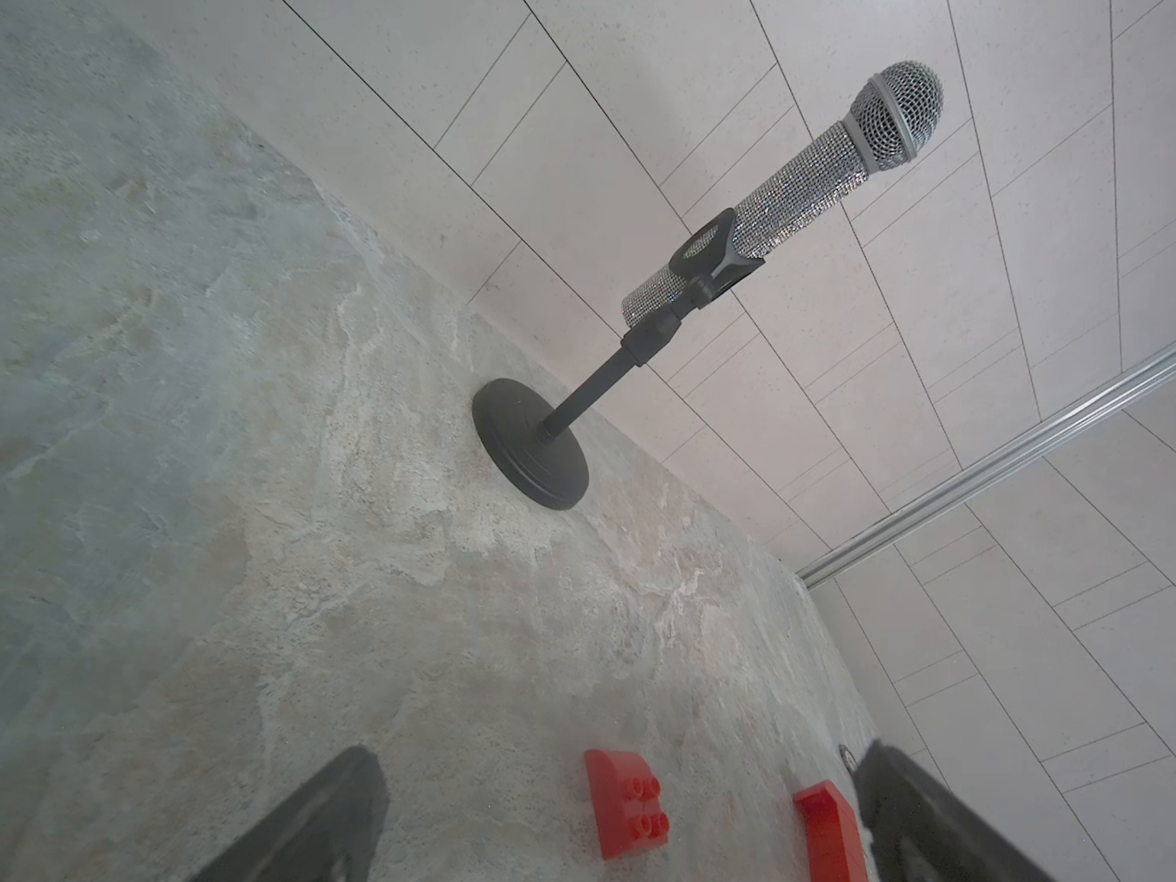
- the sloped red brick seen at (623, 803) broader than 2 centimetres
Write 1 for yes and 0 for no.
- 1
